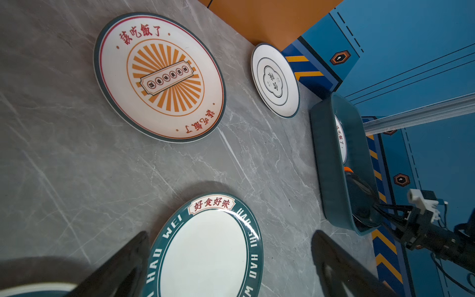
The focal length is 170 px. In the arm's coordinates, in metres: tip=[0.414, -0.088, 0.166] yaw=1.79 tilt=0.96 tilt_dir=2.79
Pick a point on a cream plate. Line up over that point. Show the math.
Cream plate: pixel (159, 75)
Spot straight below the gripper: (159, 218)
Gap right in the image ~ -0.025 m
Gap up in the image ~ 0.182 m
Image right, in the arm's axes = (cos(yaw), sin(yaw)) = (cos(1.79), sin(1.79)) = (-0.217, 0.976)
Image up, in the arm's axes = (-sin(yaw), cos(yaw)) = (-0.976, -0.217)
Move = gap right * image right + gap up * image up = -0.025 * (-0.217, 0.976) + 0.182 * (-0.976, -0.217) = (-0.172, -0.064) m
Goal = tip + move = (0.414, -0.088) + (-0.172, -0.064) = (0.242, -0.152) m
Length of the move = sqrt((-0.172)**2 + (-0.064)**2) = 0.184 m
Lined up already (within 0.02 m)? 0.184 >= 0.02, so no
